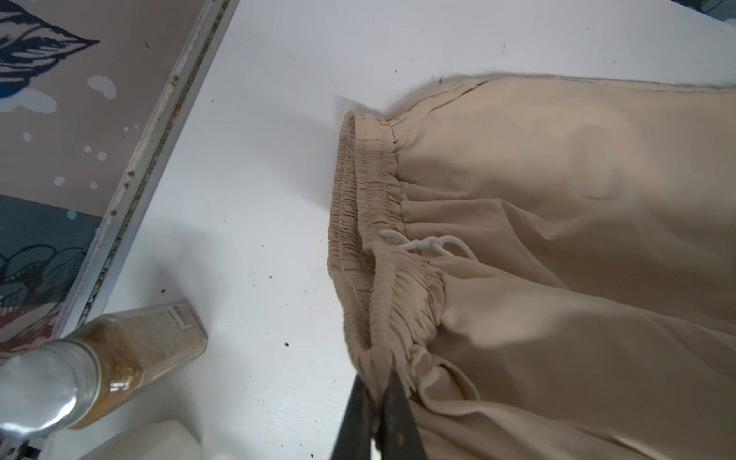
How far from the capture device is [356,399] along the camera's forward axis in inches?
3.12

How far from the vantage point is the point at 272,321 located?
0.860 feet

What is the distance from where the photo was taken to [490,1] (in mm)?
324

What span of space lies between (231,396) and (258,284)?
0.093m

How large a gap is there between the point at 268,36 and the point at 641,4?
463 mm

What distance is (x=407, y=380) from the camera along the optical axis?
0.129 meters

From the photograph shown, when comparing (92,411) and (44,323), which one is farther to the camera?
(44,323)

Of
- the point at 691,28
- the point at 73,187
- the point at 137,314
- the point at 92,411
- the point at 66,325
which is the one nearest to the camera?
the point at 92,411

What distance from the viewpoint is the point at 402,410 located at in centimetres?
7.5

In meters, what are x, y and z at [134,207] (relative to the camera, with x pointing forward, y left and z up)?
(0.317, 0.261, 0.024)

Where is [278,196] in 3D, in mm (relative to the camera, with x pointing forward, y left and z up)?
(277, 89, 32)

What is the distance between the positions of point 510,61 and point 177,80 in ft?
1.295

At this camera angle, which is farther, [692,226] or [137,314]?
[692,226]

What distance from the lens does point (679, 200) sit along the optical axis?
0.298m

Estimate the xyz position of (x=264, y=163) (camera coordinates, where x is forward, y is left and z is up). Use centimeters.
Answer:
(28.1, 10.4, 6.3)

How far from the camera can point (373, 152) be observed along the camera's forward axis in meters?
0.269

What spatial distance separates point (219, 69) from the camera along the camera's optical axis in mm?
290

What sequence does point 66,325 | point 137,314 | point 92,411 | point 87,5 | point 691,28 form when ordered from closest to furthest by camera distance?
point 92,411
point 137,314
point 87,5
point 66,325
point 691,28

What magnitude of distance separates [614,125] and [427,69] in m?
0.219

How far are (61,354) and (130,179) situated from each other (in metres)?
0.231

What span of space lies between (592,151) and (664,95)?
12.7 centimetres

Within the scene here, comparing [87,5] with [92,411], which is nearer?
[92,411]

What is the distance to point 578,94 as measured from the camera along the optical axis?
0.308 m
